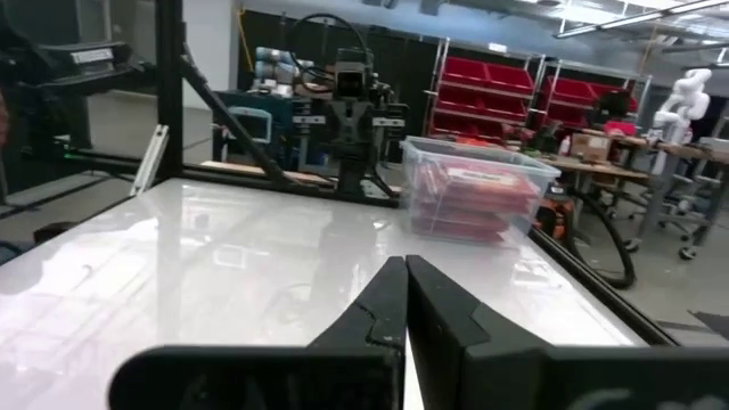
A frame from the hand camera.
Distance from the basket at (473, 188) to the point at (188, 284), in inches? Write numbers in words.
Answer: seventeen inches
Checking: how far is the basket at (473, 188) from my camera right now, in inches? Write numbers in words.
Answer: twenty-three inches
Need depth of the point at (58, 124) from the camera. I need it in inches. Write numbers in words.
Answer: twenty-seven inches
Tell me how far into the scene the point at (691, 208) sits, measured from the camera. I need it in inches. Write numbers in words.
Answer: one hundred twenty-five inches
How far away does the point at (684, 93) sit from the point where this was shot, in inches? Write numbers in words.
Answer: one hundred seven inches
How far does the camera sit from the point at (188, 284), in inches? Write numbers in words.
Answer: sixteen inches
Which of these is closer to the viewer: the point at (557, 67) or the point at (149, 391)?
Answer: the point at (149, 391)
Less than 0.6 inches from the camera: is that where the point at (147, 387) is?
Answer: no
